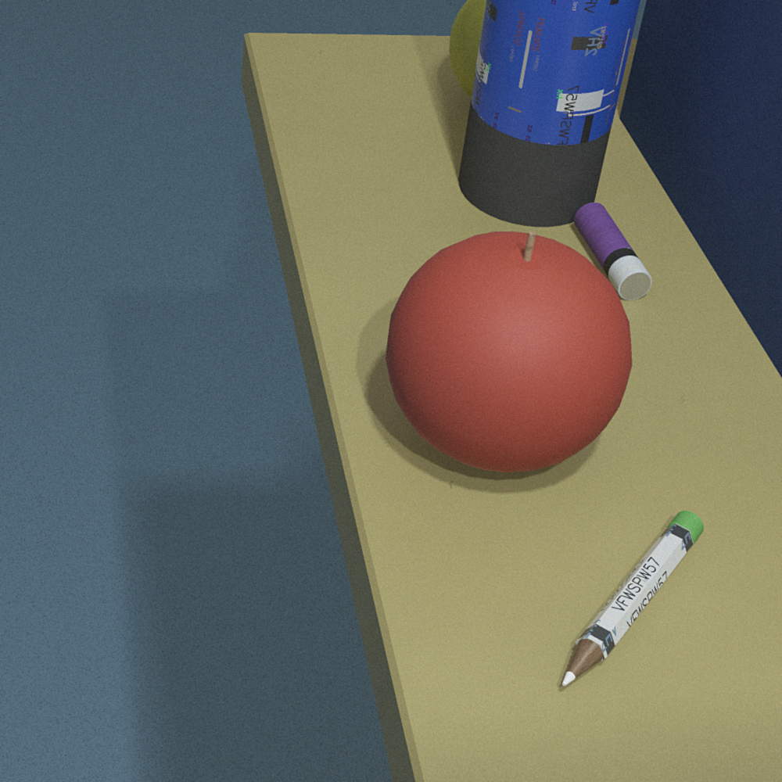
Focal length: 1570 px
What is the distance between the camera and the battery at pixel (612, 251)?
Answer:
63.0 centimeters
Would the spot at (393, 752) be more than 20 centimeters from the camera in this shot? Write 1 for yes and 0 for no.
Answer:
1
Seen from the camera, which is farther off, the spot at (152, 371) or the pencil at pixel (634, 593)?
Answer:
the spot at (152, 371)
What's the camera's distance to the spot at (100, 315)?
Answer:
198.4 centimeters
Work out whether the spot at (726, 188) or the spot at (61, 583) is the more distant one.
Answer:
the spot at (61, 583)
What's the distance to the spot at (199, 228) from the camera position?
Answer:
215.6 centimeters
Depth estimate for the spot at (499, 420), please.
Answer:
49.6 centimeters
